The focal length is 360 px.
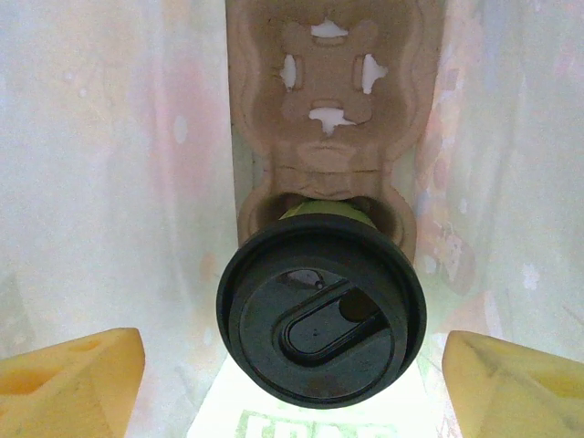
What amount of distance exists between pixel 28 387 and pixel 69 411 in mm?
15

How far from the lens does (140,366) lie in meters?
0.091

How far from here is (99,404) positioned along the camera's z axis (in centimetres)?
7.4

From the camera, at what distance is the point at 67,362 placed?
0.237ft

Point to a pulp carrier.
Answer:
(324,109)

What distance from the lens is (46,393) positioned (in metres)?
0.062

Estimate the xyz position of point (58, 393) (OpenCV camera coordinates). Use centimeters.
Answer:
(-4.1, 3.1, 6.2)

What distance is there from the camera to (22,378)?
2.81 inches

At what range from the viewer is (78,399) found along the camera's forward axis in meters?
0.067

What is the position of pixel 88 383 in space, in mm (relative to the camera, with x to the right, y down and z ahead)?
(-40, 33, 70)

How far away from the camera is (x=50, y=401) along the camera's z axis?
6.0cm

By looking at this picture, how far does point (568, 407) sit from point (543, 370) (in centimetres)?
1.3

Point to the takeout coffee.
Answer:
(321,315)

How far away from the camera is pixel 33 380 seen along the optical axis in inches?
2.85
